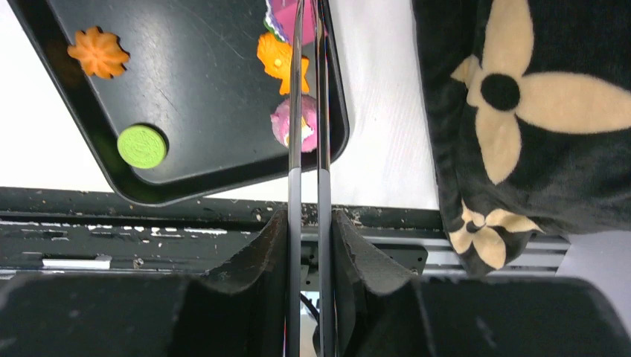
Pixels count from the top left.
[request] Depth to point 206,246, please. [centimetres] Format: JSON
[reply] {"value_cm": 37.7}
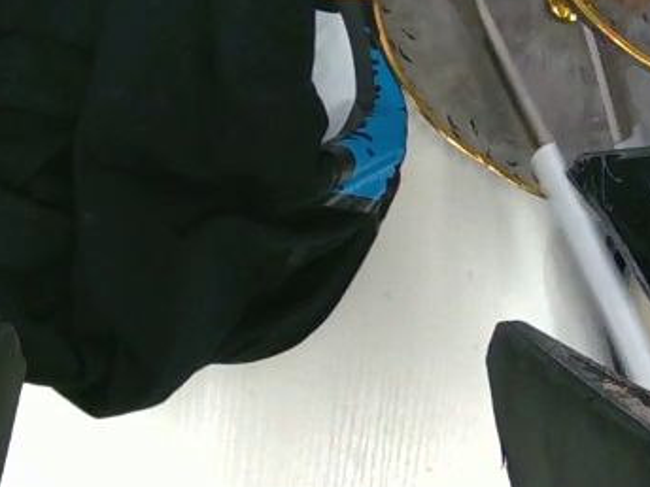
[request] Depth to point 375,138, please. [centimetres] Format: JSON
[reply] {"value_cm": 32.2}
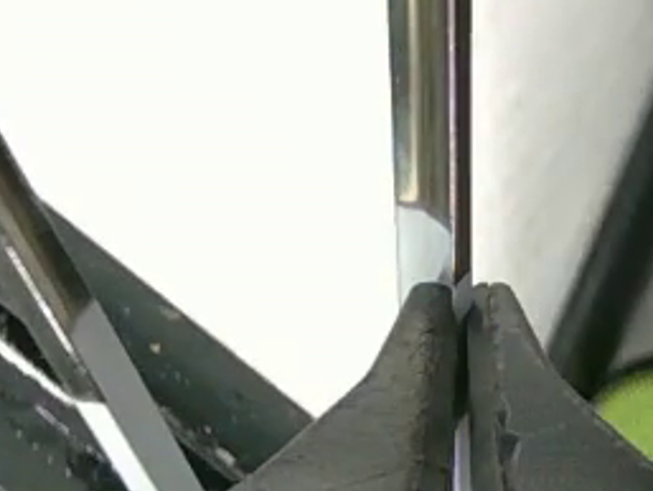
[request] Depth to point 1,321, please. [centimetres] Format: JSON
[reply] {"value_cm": 31.2}
